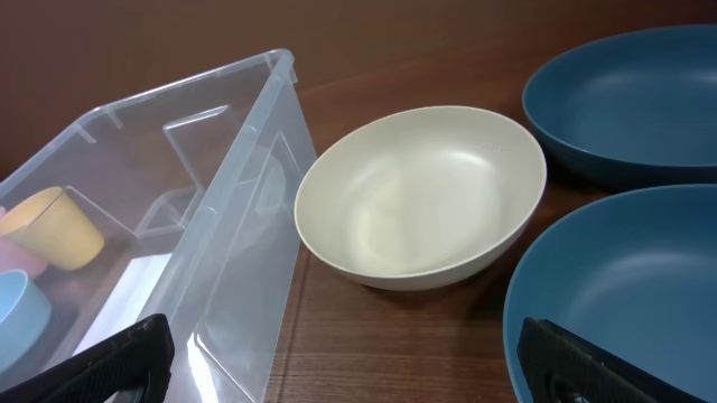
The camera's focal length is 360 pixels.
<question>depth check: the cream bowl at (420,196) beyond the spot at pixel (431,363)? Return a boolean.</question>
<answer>True</answer>
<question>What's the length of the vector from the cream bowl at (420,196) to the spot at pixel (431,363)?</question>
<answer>~15.5 centimetres.</answer>
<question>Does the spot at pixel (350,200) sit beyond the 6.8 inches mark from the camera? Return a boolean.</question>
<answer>True</answer>
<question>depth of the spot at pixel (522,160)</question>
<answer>~28.2 centimetres.</answer>
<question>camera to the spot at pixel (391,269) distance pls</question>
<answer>~29.2 centimetres.</answer>
